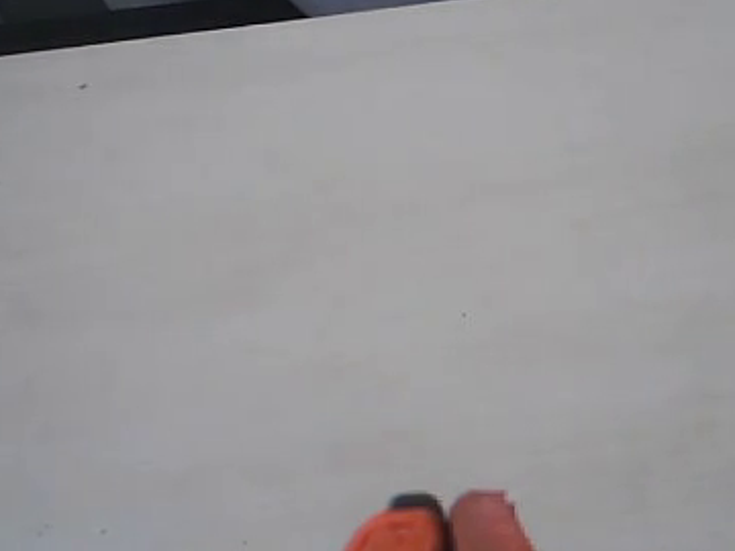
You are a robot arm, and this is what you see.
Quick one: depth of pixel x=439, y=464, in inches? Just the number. 18.0
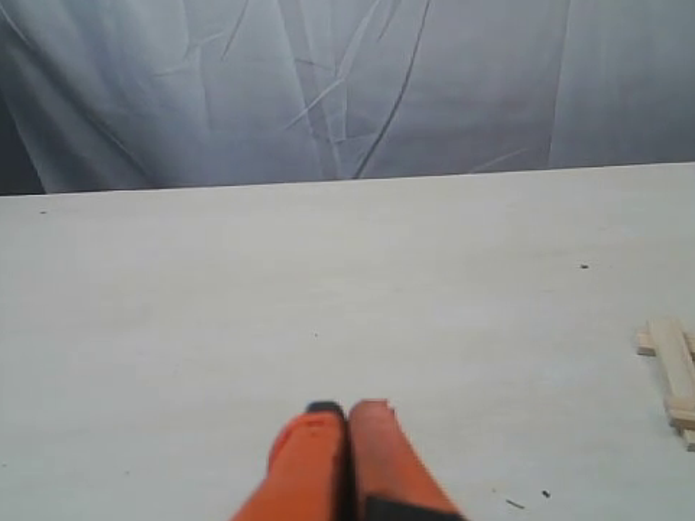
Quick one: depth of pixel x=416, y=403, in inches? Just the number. 16.6
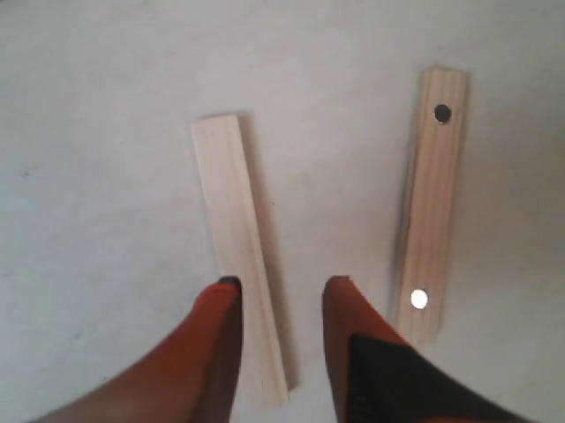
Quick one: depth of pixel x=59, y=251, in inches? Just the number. 6.3
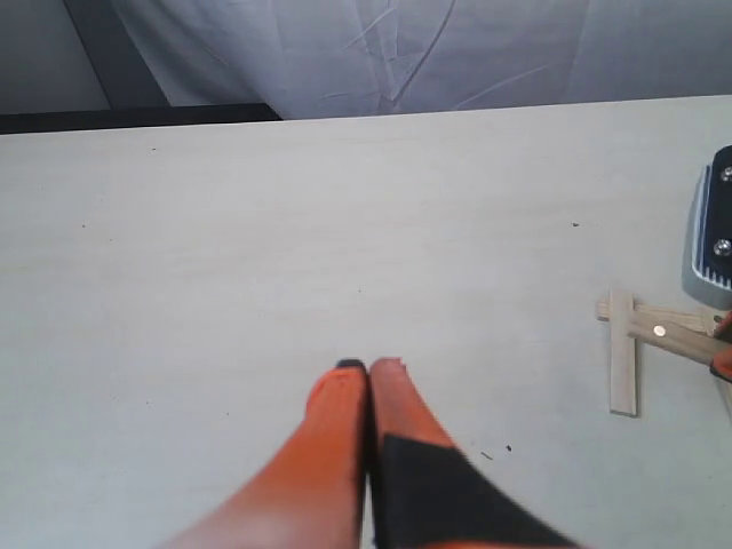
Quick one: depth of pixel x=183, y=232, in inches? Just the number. 22.4
